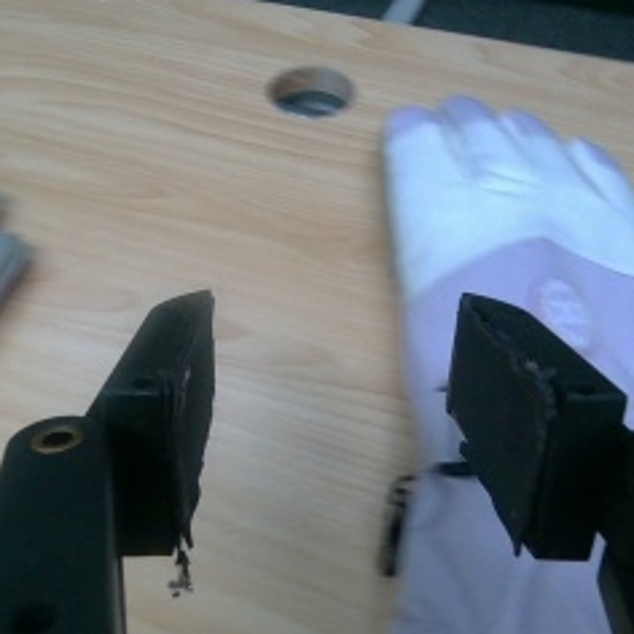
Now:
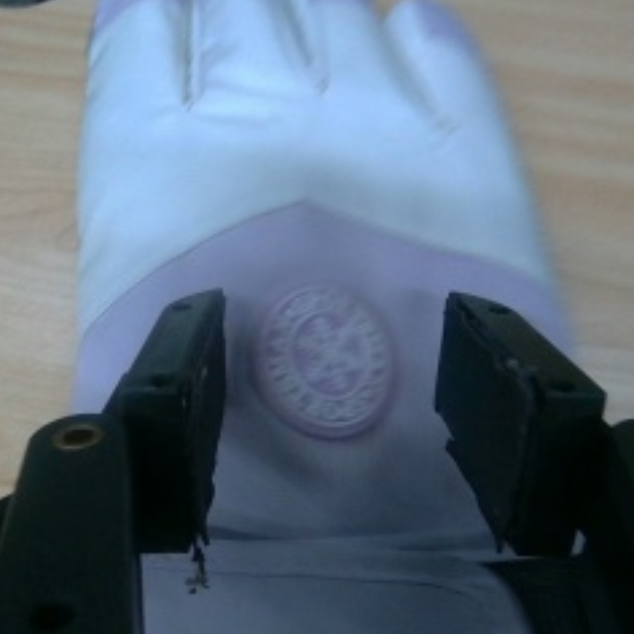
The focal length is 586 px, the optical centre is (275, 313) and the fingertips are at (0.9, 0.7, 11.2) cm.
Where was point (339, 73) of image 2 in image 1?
[554, 175]
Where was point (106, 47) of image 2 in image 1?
[405, 148]
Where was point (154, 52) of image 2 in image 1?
[441, 153]
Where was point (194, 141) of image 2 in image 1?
[481, 200]
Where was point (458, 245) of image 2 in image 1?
[630, 271]
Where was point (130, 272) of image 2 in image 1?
[447, 263]
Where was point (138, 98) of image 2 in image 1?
[436, 176]
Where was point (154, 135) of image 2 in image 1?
[452, 196]
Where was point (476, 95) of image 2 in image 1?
[631, 196]
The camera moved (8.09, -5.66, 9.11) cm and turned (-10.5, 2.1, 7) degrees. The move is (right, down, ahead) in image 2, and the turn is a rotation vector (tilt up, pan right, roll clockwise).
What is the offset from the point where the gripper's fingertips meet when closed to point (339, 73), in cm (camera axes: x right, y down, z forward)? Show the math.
Same point in image 1: (554, 175)
Lens distortion: small
With the camera's turn undone = (554, 175) rotated by (10.5, -2.1, -7) degrees = (520, 24)
Parallax in x = 520 - 339 = 181 px
Pixels from centre = 520 - 275 = 245 px
Depth = (focal length * move right - pixels from centre * move ahead) / parallax = (586 * 8.09 - 245 * 9.11) / 181 = (4740.74 - 2231.95) / 181 = 2508.79 / 181 = 13.9 cm
Right of the camera = (x - centre x) * depth / focal length = (339 - 275) * 13.9 / 586 = 1.5 cm
Down from the camera = (y - centre y) * depth / focal length = (73 - 313) * 13.9 / 586 = -5.7 cm
From the fingertips = (right, down, depth) - fingertips = (1.5, -5.7, 13.9) - (0.9, 0.7, 11.2) = (0.6, -6.4, 2.7) cm
Would closing now pinch that exact spot? no
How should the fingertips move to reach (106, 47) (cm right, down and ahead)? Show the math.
Same point in image 1: (405, 148)
Lens distortion: small
With the camera's turn undone = (405, 148) rotated by (10.5, -2.1, -7) degrees = (362, 11)
Parallax in x = 362 - 106 = 256 px
Pixels from centre = 362 - 275 = 87 px
Depth = (focal length * move right - pixels from centre * move ahead) / parallax = (586 * 8.09 - 87 * 9.11) / 256 = (4740.74 - 792.57) / 256 = 3948.17 / 256 = 15.4 cm
Right of the camera = (x - centre x) * depth / focal length = (106 - 275) * 15.4 / 586 = -4.4 cm
Down from the camera = (y - centre y) * depth / focal length = (47 - 313) * 15.4 / 586 = -7.0 cm
From the fingertips = (right, down, depth) - fingertips = (-4.4, -7.0, 15.4) - (0.9, 0.7, 11.2) = (-5.3, -7.7, 4.2) cm
Would closing now pinch that exact spot? no
